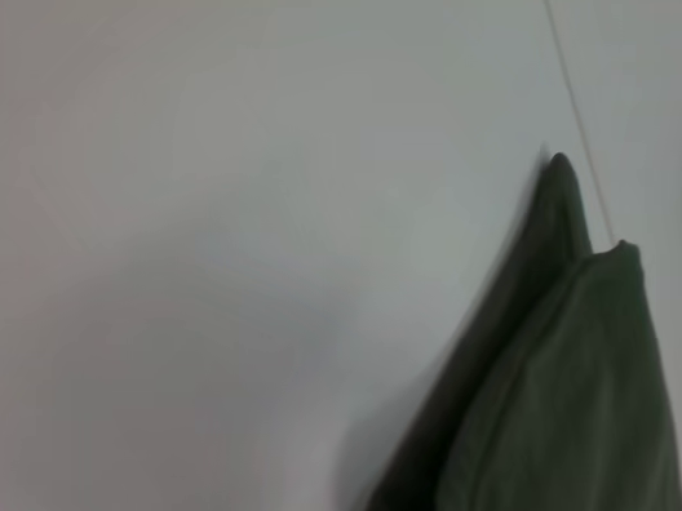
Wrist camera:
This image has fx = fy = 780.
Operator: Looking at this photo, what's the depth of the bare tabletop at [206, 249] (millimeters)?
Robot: 159mm.
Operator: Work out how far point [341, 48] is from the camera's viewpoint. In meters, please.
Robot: 0.213m.
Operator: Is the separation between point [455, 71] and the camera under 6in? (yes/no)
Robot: No.
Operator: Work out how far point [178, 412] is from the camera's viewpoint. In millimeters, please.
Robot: 147mm.
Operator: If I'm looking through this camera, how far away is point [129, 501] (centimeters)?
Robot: 13.5cm.
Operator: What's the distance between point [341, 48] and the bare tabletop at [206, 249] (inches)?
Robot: 3.2in.
